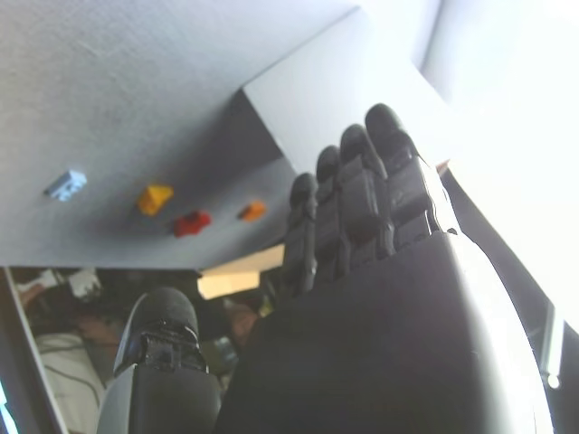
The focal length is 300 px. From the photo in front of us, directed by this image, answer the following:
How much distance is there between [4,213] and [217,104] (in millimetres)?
228

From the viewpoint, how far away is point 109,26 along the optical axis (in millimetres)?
189

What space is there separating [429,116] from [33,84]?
0.296m

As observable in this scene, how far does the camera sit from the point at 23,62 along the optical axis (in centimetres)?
18.0

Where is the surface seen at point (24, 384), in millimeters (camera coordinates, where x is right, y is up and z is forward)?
(-467, -253, 473)

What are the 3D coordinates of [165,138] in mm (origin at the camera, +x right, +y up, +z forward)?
(-147, 94, 304)

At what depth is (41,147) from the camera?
0.784 ft

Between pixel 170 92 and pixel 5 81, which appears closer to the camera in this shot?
pixel 5 81

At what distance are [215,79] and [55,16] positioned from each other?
0.123 metres

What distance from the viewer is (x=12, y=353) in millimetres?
485

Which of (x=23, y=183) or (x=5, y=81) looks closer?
(x=5, y=81)

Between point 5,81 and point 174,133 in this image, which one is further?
point 174,133

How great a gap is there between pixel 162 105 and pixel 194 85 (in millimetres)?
34

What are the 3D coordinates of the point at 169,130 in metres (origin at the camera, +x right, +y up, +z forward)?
(-0.140, 0.100, 0.298)

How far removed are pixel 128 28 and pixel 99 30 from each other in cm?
1.8

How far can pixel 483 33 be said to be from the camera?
13.54 inches

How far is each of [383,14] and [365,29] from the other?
5.8 centimetres

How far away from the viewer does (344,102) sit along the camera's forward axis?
0.898 ft

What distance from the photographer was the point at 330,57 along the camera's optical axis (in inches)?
11.13

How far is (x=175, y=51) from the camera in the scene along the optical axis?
0.229 m

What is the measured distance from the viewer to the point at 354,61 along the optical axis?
0.913 feet
